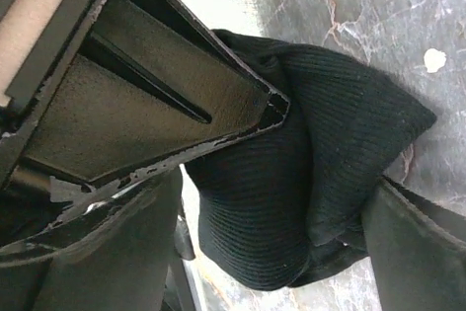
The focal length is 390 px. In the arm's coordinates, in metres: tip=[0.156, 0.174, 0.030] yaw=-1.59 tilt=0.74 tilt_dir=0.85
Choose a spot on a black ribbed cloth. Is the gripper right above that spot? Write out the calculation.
Black ribbed cloth: at (283, 194)
Spot straight below the gripper: (269, 175)
Error right in the picture ~ 0.009 m
Error up in the picture ~ -0.003 m
Picture right, in the arm's axes = (cos(yaw), sin(yaw)) = (cos(-1.59), sin(-1.59)) = (-0.019, -1.000)
Picture up, in the arm's axes = (-sin(yaw), cos(yaw)) = (1.000, -0.019)
Move = error right * picture right + error up * picture up = 0.009 * (-0.019, -1.000) + (-0.003) * (1.000, -0.019) = (-0.003, -0.009) m
New position = tip + move = (0.156, 0.174) + (-0.003, -0.009) = (0.153, 0.165) m
Length of the move = sqrt((-0.003)**2 + (-0.009)**2) = 0.009 m
Lined up (within 0.02 m)? 0.009 < 0.02, so yes
